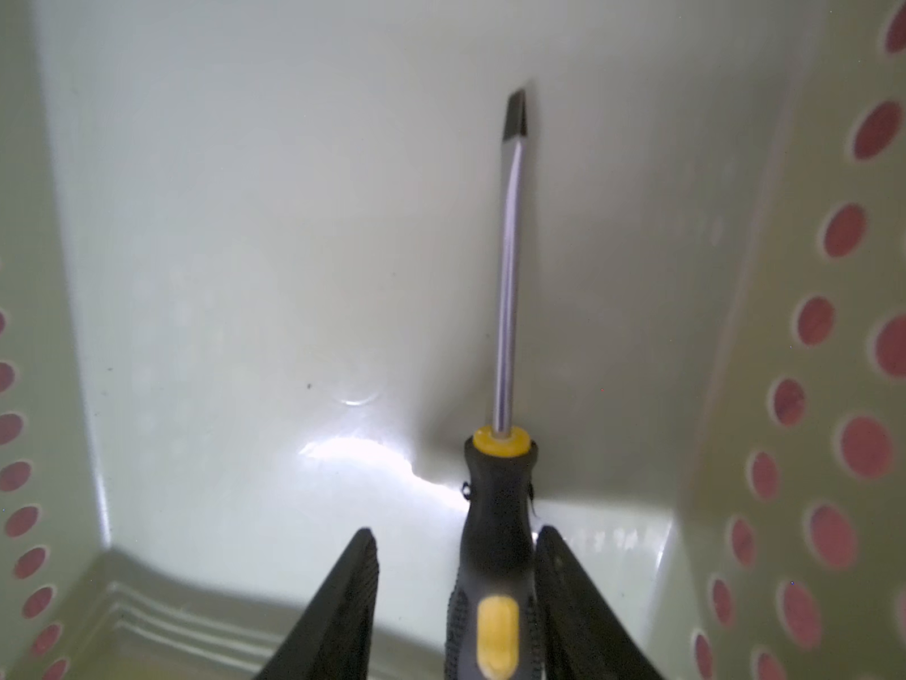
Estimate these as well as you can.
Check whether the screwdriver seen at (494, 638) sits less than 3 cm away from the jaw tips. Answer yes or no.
Yes.

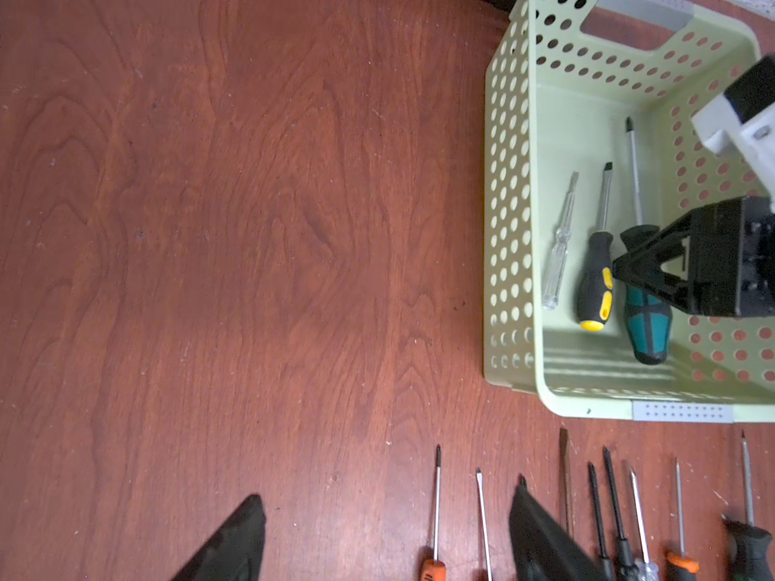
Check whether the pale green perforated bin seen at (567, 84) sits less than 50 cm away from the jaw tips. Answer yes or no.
Yes.

